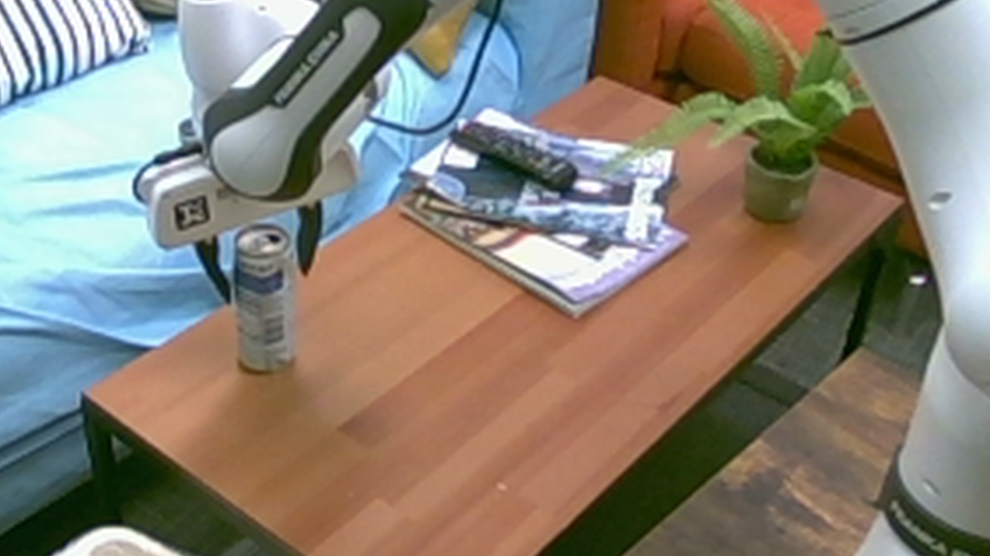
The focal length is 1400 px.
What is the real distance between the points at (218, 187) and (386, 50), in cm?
31.9
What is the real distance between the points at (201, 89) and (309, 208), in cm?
19.5
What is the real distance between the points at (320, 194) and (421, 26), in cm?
35.5
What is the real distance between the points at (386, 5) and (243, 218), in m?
0.374
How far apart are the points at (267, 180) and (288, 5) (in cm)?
15.0
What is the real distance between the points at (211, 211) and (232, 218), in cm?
2.4
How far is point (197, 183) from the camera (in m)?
1.215
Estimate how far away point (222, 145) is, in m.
1.054
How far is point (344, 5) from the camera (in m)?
0.950
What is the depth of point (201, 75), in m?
1.137
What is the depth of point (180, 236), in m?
1.243
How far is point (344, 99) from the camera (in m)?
0.993
